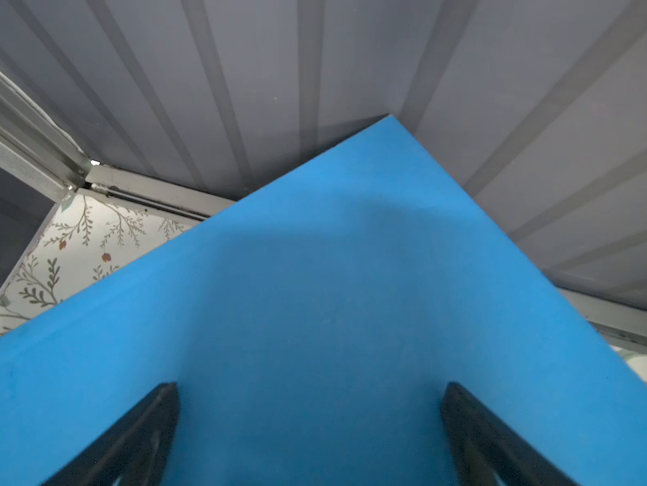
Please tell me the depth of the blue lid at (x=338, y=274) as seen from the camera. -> 4.7 inches
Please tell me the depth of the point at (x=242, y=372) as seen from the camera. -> 4.0 inches
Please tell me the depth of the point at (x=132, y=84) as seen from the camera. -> 6.8 inches
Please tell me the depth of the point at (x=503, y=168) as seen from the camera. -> 6.6 inches
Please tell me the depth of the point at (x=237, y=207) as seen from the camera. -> 5.0 inches
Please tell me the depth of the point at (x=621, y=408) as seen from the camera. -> 4.0 inches
